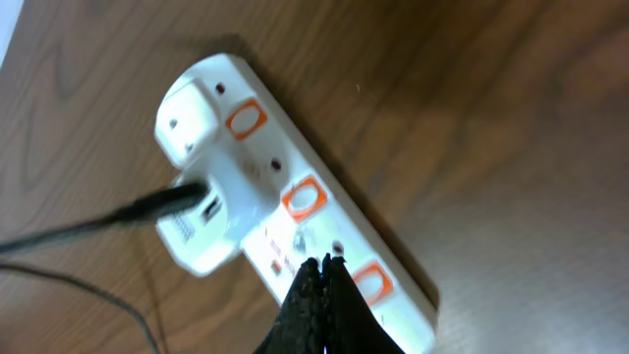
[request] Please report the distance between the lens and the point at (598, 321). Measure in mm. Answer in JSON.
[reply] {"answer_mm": 141}
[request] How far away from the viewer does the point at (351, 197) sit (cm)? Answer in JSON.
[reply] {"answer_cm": 18}
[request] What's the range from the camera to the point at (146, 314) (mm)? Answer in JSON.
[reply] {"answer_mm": 290}
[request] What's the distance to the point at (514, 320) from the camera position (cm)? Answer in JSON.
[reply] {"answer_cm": 16}
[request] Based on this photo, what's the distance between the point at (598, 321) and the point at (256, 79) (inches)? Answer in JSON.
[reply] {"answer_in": 8}
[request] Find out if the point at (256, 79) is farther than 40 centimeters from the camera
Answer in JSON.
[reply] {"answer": false}
